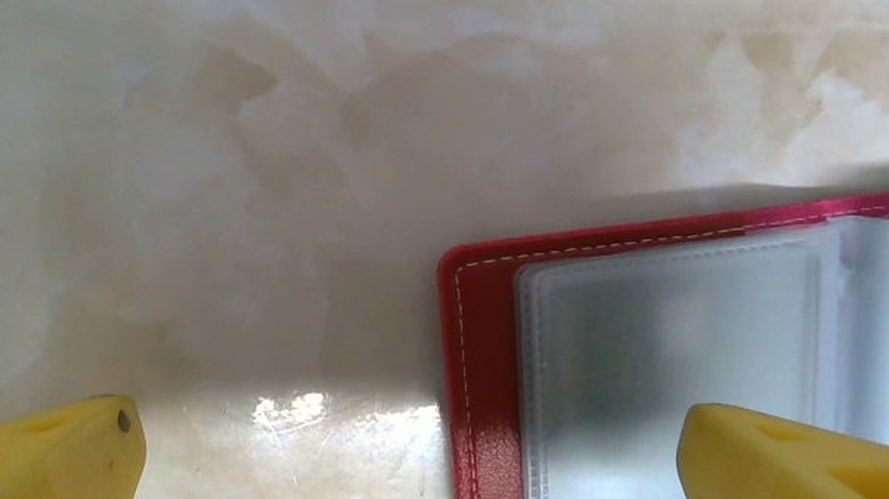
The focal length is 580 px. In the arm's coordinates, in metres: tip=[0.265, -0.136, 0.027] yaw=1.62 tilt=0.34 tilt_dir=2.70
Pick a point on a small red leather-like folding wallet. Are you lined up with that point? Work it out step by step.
Small red leather-like folding wallet: pixel (585, 337)
Spot straight below the gripper: (397, 385)
Gap right in the picture: about 0.034 m
Gap up in the picture: about 0.009 m
Picture right, in the arm's axes = (cos(yaw), sin(yaw)) = (cos(1.62), sin(1.62)) = (-0.049, 0.999)
Picture up, in the arm's axes = (-sin(yaw), cos(yaw)) = (-0.999, -0.049)
Move = gap right * picture right + gap up * picture up = 0.034 * (-0.049, 0.999) + 0.009 * (-0.999, -0.049) = (-0.011, 0.034) m
Goal = tip + move = (0.265, -0.136) + (-0.011, 0.034) = (0.254, -0.102) m
Distance to move = sqrt((-0.011)^2 + 0.034^2) = 0.036 m
Lined up (within 0.02 m)? 0.036 >= 0.02, so no
